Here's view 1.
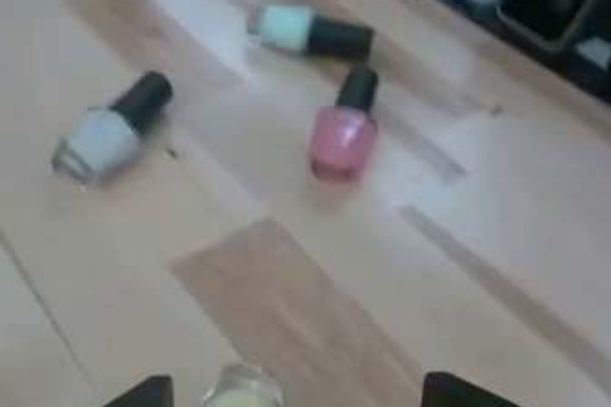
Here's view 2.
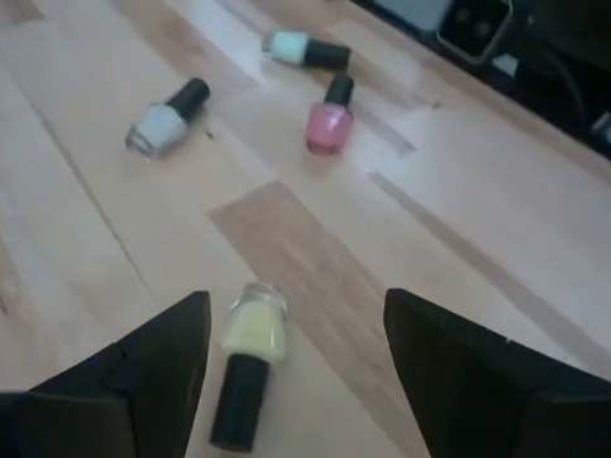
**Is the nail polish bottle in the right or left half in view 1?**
left

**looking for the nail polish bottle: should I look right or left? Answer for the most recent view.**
left

